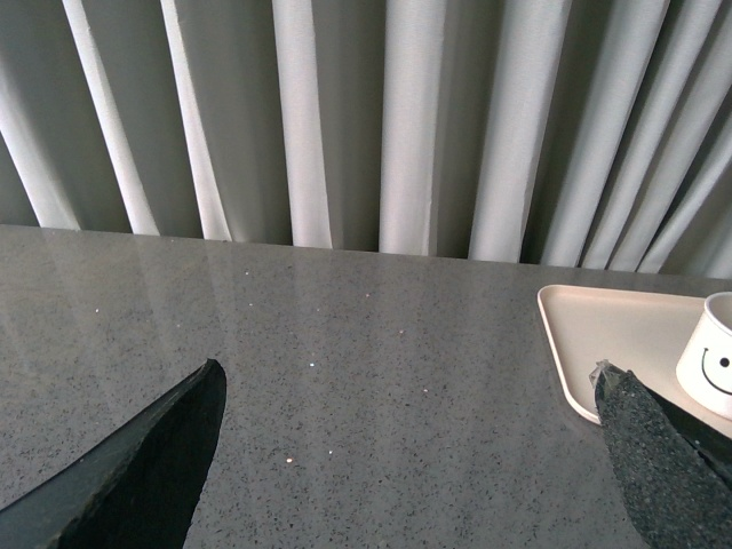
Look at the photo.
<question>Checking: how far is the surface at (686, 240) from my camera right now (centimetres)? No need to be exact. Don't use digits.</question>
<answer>Sixty-one centimetres</answer>
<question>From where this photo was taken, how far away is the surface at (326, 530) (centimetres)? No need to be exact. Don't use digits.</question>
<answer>Thirty-two centimetres</answer>
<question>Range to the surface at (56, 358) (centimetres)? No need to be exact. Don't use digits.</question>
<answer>Forty-seven centimetres</answer>
